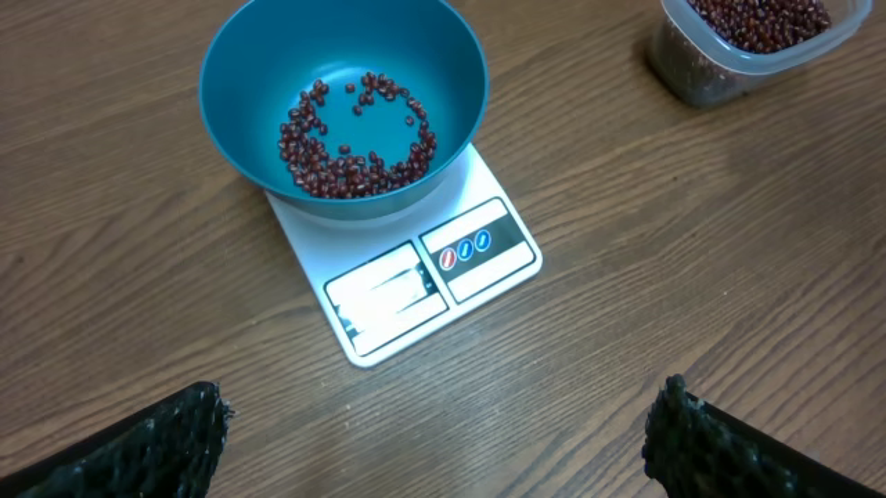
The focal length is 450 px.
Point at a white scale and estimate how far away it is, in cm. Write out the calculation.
Pixel: (404, 269)
Endpoints: (311, 285), (500, 188)
Apparent size = sqrt((500 - 311)^2 + (285 - 188)^2) = 212 px
Real size: about 15.0 cm
Distance = focal length * real size / apparent size = 450 * 15.0 / 212 = 31.8 cm
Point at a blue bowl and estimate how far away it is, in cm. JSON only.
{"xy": [291, 42], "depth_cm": 30.8}
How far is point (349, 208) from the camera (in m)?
0.245
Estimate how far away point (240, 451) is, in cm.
28.1
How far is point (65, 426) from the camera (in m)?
0.280
